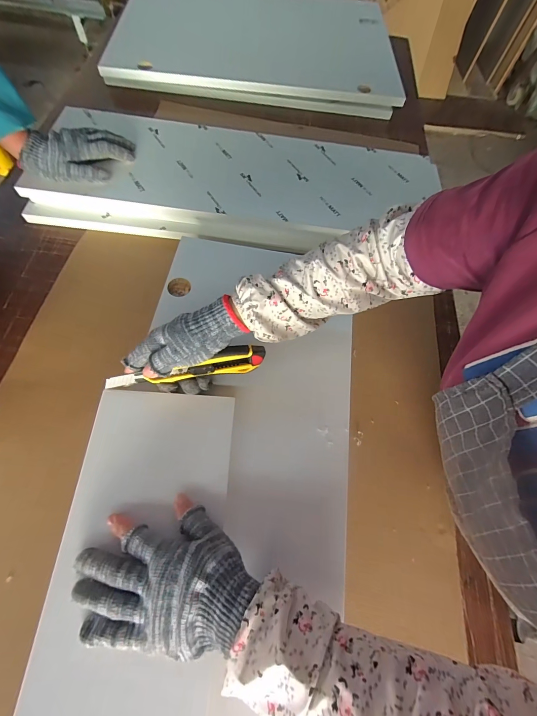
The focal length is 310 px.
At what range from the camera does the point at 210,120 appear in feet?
2.39

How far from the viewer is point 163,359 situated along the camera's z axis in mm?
332

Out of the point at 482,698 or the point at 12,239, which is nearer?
the point at 482,698

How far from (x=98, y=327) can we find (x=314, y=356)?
0.35 metres

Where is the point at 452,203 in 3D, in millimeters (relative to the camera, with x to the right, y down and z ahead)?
(158, -133, 263)

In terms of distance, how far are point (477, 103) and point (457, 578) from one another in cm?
272.6

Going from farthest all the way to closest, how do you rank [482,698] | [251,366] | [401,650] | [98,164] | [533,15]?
[533,15] → [98,164] → [251,366] → [401,650] → [482,698]

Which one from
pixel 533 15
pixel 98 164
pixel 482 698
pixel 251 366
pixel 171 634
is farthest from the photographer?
pixel 533 15

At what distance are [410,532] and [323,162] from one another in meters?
0.64

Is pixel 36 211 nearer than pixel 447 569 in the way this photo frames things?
No

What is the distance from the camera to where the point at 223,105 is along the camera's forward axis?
0.73m

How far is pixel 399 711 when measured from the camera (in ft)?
0.62

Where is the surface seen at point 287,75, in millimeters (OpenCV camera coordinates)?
(64, -958, 1040)

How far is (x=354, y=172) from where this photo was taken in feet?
1.93

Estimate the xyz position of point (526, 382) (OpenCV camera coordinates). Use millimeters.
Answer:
(181, 17, 216)

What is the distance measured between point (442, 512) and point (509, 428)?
10.00 inches

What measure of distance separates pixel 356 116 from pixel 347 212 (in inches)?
15.32

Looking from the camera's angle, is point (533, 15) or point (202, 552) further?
point (533, 15)

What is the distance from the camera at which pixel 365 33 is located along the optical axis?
2.811ft

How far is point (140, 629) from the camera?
0.27m

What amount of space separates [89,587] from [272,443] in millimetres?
220

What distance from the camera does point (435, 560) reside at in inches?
15.27

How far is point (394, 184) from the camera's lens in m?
0.58
